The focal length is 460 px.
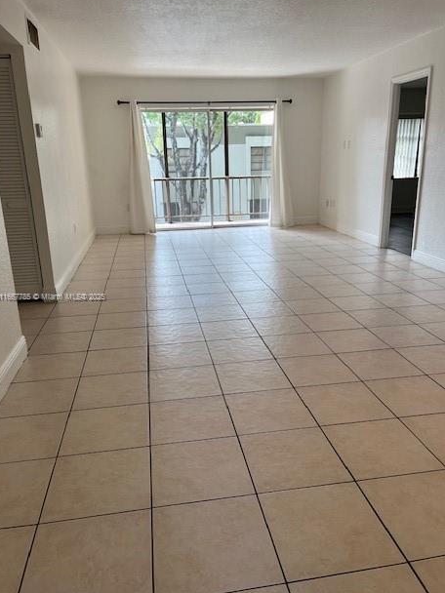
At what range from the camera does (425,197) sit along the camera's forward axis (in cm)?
480

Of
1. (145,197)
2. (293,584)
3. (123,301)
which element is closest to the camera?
(293,584)

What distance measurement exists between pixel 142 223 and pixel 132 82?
6.82 feet

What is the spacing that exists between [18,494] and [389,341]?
227 cm

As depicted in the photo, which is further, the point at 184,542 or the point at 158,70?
the point at 158,70

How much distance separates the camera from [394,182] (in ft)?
27.3

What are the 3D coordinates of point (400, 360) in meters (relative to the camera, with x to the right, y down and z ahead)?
(1.05, 0.38, 2.71)

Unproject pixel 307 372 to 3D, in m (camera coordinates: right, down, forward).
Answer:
(0.48, 0.42, 2.58)

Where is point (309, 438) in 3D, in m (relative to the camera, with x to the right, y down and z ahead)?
(0.38, 0.61, 1.98)

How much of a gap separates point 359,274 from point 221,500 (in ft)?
11.2

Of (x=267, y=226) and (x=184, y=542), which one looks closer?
(x=184, y=542)

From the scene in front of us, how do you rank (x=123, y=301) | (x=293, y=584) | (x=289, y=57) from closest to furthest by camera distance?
(x=293, y=584)
(x=123, y=301)
(x=289, y=57)

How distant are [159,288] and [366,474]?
2.90 metres

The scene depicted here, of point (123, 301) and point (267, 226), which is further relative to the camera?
point (267, 226)

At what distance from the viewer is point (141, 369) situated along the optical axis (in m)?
2.68

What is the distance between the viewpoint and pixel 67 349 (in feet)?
9.78

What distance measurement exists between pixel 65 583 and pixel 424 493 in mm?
1226

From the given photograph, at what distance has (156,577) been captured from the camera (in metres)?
1.35

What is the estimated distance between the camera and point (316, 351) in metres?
2.85

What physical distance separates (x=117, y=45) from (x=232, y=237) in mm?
2960

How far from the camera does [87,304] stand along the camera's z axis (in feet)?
12.8

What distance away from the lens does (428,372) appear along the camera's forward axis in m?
2.55

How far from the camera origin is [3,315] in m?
2.55
